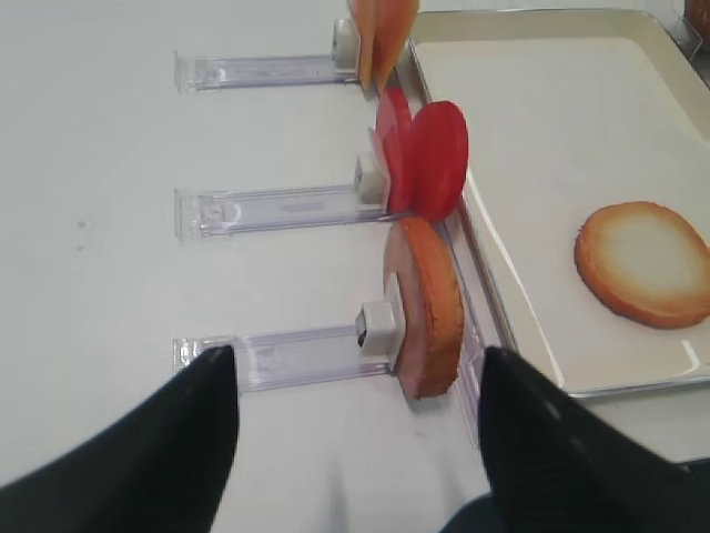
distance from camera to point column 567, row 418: 0.087 m
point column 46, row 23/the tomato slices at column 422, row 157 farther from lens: point column 46, row 23
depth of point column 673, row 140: 0.462 m
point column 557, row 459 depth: 0.081 m
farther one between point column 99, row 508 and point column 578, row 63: point column 578, row 63
